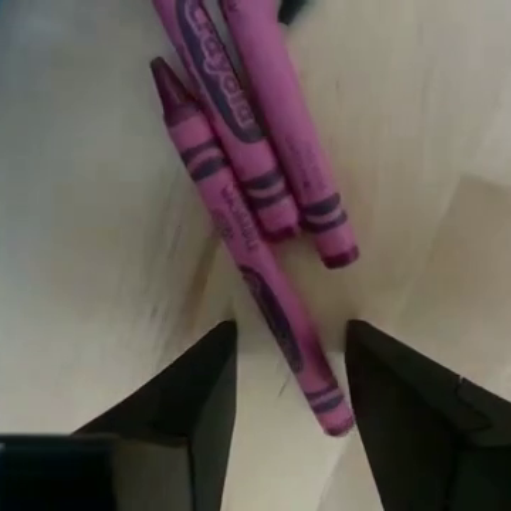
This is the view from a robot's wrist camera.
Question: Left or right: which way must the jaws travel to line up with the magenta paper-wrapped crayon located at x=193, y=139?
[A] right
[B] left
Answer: B

